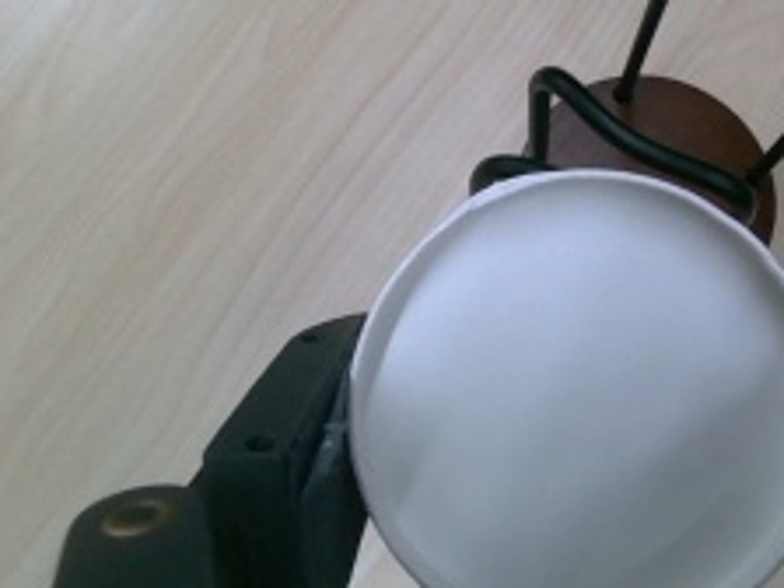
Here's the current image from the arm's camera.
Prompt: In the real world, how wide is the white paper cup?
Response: roughly 5 cm

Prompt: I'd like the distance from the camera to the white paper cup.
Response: roughly 9 cm

